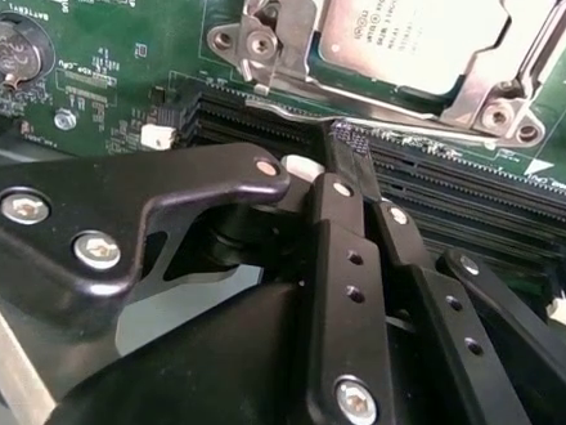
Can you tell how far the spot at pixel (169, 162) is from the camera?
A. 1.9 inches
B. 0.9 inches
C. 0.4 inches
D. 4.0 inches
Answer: D
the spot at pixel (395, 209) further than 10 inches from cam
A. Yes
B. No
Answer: B
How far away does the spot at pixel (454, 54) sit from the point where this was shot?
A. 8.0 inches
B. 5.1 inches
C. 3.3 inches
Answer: B
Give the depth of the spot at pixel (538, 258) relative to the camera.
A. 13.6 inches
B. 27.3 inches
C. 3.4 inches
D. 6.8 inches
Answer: D
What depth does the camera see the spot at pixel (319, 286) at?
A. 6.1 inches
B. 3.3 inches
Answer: B
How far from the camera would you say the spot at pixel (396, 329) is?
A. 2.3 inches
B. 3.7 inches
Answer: B
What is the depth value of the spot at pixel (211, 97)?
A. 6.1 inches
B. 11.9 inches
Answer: A
